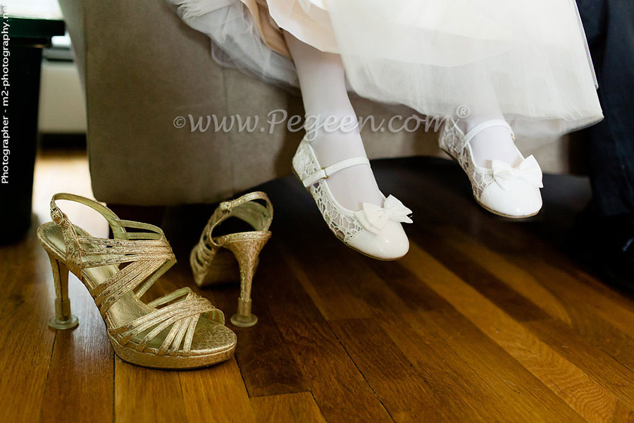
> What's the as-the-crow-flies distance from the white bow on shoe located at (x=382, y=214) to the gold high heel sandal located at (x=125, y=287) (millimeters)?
273
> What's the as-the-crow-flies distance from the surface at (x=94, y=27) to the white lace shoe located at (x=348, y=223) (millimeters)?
370
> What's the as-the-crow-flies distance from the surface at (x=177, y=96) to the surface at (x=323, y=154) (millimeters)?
199
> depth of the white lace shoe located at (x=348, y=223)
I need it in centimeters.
79.1
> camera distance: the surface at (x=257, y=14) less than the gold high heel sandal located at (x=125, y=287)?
Nope
